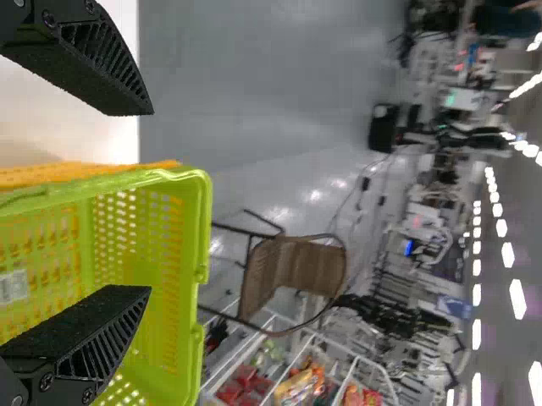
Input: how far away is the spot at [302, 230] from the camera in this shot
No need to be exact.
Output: 10 feet
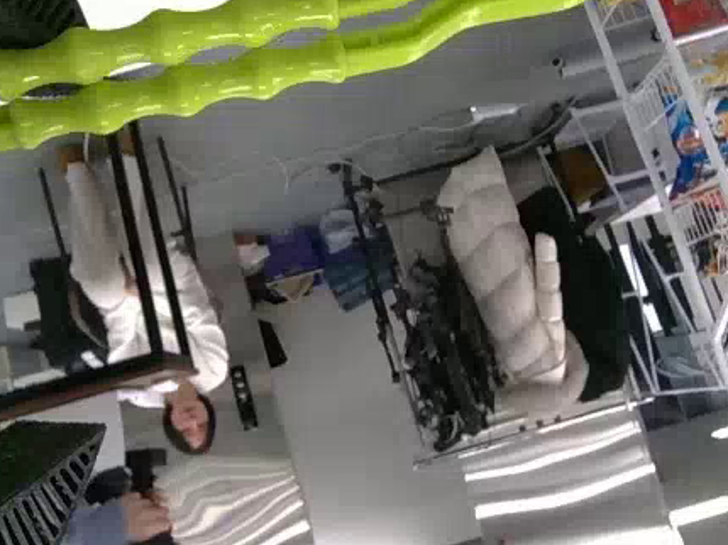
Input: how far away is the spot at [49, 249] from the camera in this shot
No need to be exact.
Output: 11 feet
